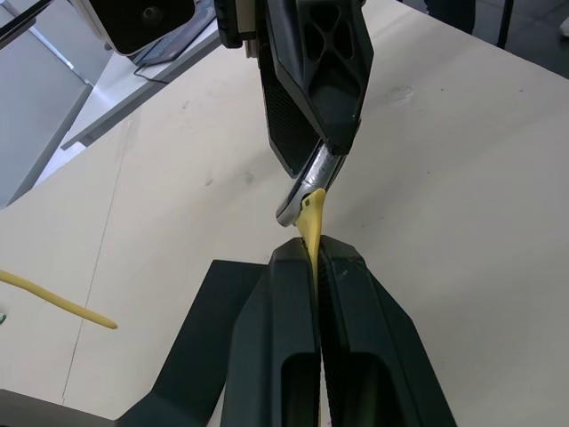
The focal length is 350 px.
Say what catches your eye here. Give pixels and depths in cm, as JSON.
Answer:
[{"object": "yellow strap", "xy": [310, 223], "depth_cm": 8.9}]

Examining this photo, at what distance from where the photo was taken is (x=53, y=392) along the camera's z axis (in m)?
0.287

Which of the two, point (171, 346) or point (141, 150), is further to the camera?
point (141, 150)

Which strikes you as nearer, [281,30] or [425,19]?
[281,30]

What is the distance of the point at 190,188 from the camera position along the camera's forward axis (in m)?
0.370

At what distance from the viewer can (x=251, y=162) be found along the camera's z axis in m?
0.335

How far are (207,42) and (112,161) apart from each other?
0.388 meters

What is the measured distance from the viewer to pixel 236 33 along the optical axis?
136 mm

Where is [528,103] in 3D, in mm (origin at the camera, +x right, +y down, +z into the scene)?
(150, -68, 207)

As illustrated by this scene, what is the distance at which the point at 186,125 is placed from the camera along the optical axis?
0.485 metres

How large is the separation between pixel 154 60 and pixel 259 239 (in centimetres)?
78.7

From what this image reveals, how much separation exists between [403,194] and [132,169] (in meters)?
0.406

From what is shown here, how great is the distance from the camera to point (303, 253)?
8.0cm

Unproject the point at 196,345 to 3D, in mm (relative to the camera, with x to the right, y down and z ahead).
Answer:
(-55, 85, 229)

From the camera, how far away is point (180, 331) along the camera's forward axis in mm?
242

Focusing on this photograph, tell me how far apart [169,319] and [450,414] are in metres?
0.245

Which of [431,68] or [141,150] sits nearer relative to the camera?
[431,68]

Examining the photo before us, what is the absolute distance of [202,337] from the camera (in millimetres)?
230
